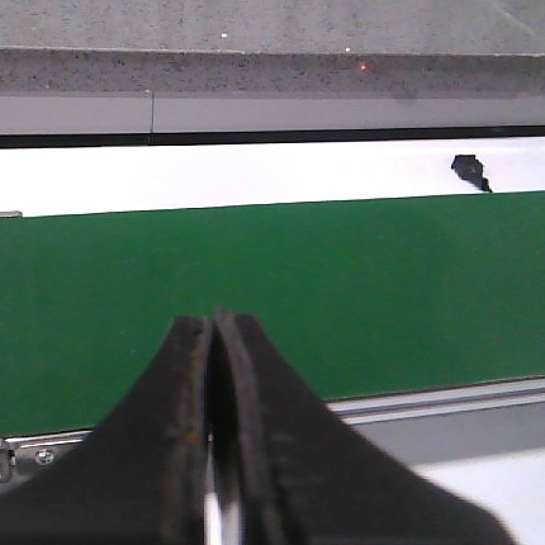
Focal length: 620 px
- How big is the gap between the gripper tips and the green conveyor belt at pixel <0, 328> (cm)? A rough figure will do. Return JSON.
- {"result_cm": 23}
